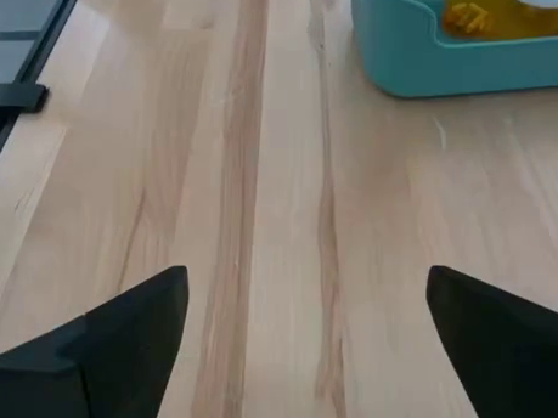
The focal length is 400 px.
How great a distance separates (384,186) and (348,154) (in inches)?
1.26

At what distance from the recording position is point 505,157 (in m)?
0.245

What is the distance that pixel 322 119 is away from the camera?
27.0cm

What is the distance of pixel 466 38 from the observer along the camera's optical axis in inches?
11.97

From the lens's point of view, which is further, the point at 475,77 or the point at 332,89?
the point at 332,89

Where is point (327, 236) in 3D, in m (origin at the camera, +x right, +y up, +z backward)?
(0.027, -0.015, -0.223)

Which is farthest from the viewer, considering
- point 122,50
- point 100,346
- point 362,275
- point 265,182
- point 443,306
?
point 122,50

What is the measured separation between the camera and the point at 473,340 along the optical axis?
8.7cm

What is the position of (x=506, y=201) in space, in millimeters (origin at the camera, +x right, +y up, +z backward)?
(131, 4, -229)

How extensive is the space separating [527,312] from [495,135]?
0.211m

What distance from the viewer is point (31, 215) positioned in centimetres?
24.2

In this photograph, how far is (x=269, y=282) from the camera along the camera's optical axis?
0.211m

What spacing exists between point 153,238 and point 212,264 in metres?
0.040

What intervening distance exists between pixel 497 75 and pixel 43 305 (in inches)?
11.93

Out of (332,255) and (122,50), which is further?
(122,50)

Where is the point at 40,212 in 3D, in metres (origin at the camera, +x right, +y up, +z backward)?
(-0.150, -0.002, -0.243)

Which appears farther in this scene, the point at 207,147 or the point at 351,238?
the point at 207,147

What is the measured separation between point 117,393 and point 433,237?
0.191 metres

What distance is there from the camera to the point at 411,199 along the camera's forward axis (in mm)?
233

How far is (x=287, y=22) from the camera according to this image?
0.330 metres

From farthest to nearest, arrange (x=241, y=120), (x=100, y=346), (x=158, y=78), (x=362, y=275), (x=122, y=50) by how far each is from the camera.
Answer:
(x=122, y=50) → (x=158, y=78) → (x=241, y=120) → (x=362, y=275) → (x=100, y=346)

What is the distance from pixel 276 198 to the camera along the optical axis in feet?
0.783

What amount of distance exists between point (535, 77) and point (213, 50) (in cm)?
23.0
